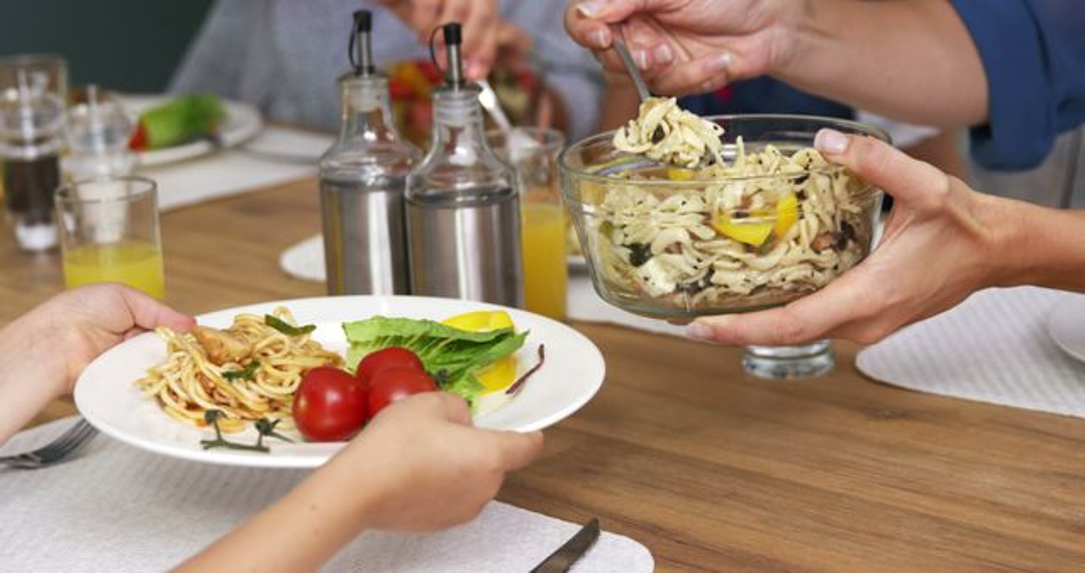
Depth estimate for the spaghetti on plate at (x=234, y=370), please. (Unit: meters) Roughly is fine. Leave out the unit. 1.24
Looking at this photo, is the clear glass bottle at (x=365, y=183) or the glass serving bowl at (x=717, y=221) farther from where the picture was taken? clear glass bottle
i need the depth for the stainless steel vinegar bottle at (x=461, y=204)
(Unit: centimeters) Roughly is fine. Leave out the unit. 138
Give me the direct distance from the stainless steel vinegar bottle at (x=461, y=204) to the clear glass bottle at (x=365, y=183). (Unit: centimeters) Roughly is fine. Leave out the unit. 8
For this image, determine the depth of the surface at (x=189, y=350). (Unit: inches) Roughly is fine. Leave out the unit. 49
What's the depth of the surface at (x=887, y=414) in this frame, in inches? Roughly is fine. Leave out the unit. 51
